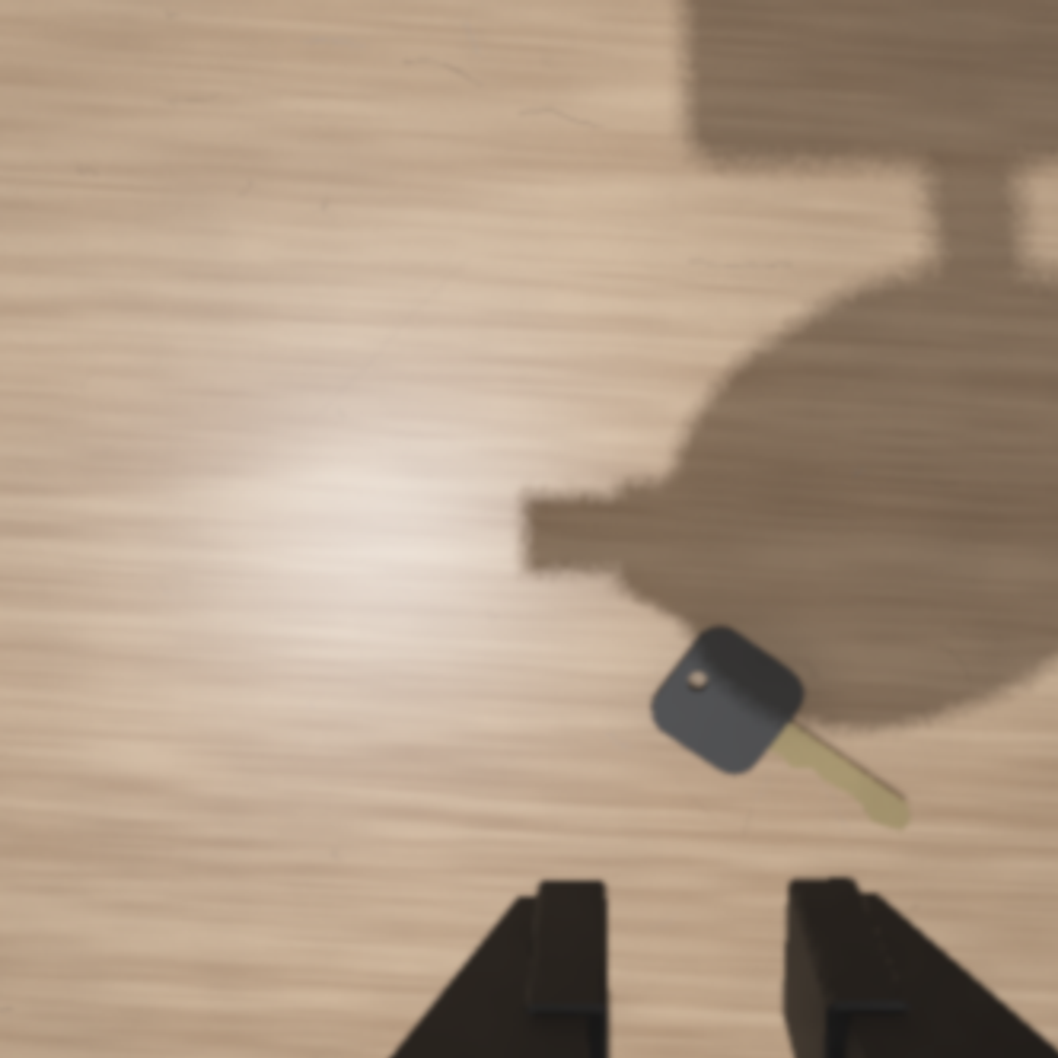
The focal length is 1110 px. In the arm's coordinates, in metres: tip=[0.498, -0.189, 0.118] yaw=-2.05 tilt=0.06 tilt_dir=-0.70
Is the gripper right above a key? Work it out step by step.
Key: pixel (756, 718)
Spot straight below the gripper: (643, 664)
Gap right in the image ≈ 0.023 m
Gap up in the image ≈ -0.011 m
Image right, in the arm's axes = (cos(yaw), sin(yaw)) = (cos(-2.05), sin(-2.05)) = (-0.461, -0.887)
Image up, in the arm's axes = (-sin(yaw), cos(yaw)) = (0.887, -0.461)
Move = gap right · image right + gap up · image up = 0.023 · (-0.461, -0.887) + (-0.011) · (0.887, -0.461) = (-0.020, -0.015) m
New position = tip + move = (0.498, -0.189) + (-0.020, -0.015) = (0.478, -0.204) m
Length of the move = √((-0.020)² + (-0.015)²) = 0.025 m
Lined up (within 0.02 m)? 0.025 ≥ 0.02, so no
